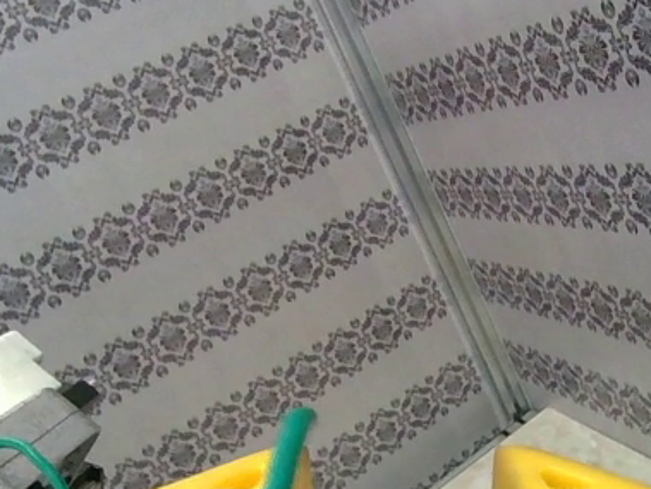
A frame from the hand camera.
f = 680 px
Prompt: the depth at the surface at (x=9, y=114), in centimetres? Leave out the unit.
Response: 76.6

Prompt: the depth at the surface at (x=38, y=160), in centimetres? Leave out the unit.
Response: 78.0

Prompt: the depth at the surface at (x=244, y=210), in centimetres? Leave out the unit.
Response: 85.8

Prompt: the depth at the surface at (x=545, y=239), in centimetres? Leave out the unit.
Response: 71.9

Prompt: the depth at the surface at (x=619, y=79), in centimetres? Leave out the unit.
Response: 50.6

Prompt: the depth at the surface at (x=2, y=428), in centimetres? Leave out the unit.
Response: 21.3

